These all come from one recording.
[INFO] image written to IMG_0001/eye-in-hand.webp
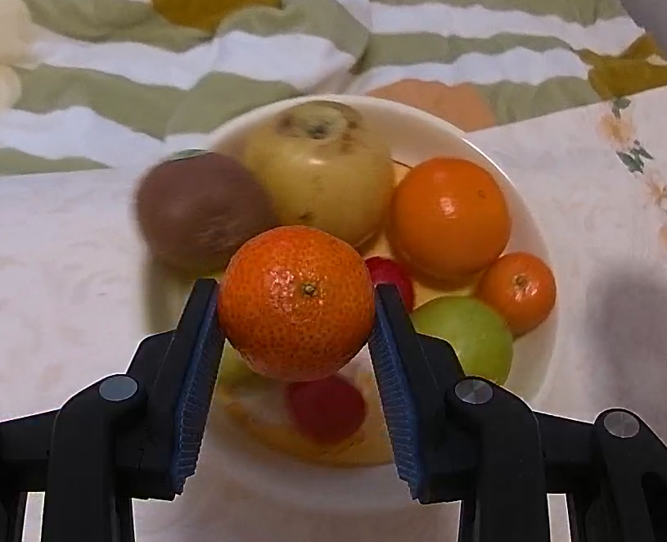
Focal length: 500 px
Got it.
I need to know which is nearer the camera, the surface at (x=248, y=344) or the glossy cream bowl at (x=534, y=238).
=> the surface at (x=248, y=344)
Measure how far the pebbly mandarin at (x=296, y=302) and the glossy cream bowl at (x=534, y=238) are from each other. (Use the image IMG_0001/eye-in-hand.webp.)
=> around 7.0 inches
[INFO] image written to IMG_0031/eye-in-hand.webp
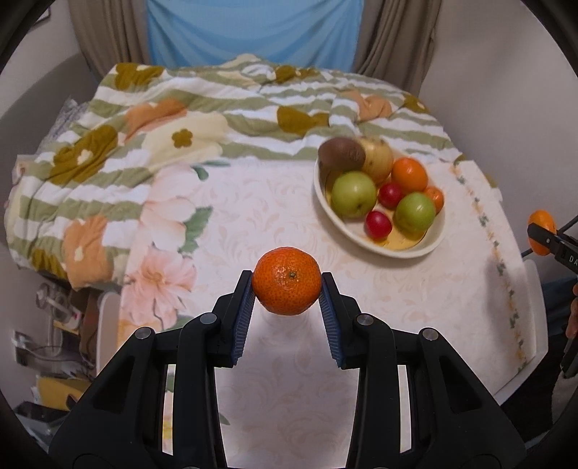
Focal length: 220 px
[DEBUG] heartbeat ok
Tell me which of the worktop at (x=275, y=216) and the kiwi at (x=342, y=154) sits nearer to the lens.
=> the kiwi
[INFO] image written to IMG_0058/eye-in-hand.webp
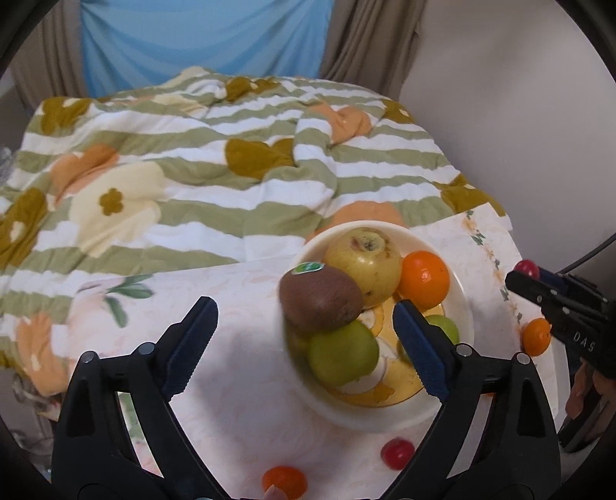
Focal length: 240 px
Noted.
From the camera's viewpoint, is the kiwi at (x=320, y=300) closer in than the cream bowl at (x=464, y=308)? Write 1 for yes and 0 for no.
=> 1
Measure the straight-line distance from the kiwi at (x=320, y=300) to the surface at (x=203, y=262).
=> around 12.4 inches
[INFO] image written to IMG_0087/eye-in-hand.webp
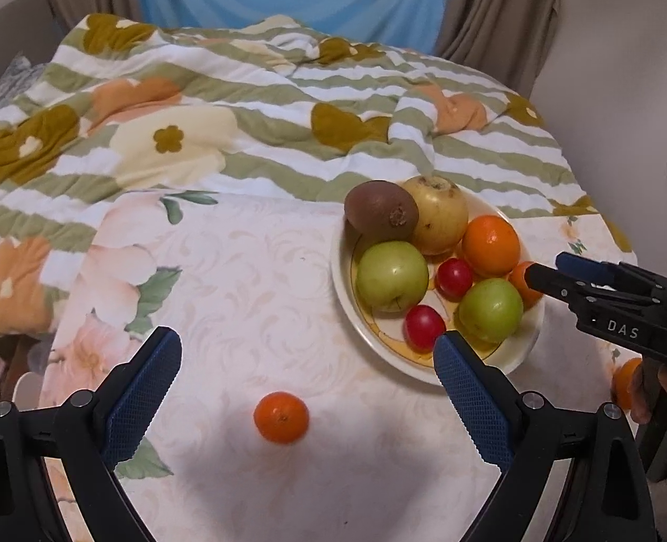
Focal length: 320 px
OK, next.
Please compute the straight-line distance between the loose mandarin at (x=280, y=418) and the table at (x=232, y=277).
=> around 5.0 inches
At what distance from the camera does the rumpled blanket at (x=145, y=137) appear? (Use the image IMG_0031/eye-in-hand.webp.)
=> around 22.4 inches
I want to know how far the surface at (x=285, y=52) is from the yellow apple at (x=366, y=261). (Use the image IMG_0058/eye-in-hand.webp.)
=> around 51.5 inches
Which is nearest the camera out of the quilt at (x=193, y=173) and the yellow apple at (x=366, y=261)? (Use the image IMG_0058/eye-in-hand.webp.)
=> the yellow apple
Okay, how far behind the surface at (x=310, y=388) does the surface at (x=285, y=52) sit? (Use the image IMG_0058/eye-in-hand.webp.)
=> around 33.5 inches
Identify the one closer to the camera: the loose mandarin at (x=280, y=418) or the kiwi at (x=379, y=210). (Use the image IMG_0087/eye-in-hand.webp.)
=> the loose mandarin
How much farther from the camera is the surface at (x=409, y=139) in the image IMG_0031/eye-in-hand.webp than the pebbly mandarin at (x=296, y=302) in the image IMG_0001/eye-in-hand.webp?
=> 24.0 inches
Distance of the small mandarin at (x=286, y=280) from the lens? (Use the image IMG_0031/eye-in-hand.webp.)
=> around 3.9 inches
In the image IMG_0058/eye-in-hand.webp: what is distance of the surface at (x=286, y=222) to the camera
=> around 16.6 inches
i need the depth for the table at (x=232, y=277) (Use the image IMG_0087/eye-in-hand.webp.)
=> around 10.3 inches
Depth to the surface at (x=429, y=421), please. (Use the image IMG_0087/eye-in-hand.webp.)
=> around 8.8 inches
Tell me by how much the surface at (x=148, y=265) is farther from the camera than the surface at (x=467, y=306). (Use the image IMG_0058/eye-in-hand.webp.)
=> around 6.9 inches
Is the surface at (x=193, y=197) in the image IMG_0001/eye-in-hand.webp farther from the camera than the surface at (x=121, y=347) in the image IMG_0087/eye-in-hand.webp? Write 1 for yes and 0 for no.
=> 0
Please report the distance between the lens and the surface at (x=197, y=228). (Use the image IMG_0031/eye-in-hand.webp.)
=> around 10.0 inches
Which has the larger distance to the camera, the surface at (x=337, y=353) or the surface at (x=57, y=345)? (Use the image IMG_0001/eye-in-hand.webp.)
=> the surface at (x=57, y=345)
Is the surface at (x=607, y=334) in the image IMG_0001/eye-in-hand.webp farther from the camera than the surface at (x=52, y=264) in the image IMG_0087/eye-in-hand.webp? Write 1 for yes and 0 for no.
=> 0
